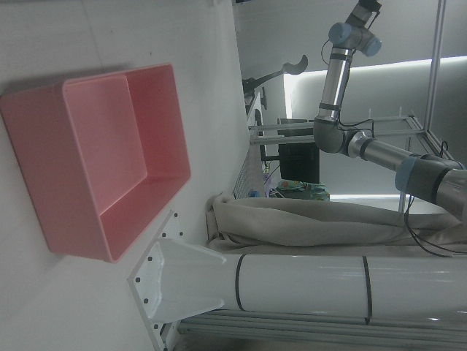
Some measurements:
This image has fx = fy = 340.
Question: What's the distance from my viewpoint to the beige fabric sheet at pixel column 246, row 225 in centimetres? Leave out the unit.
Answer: 108.7

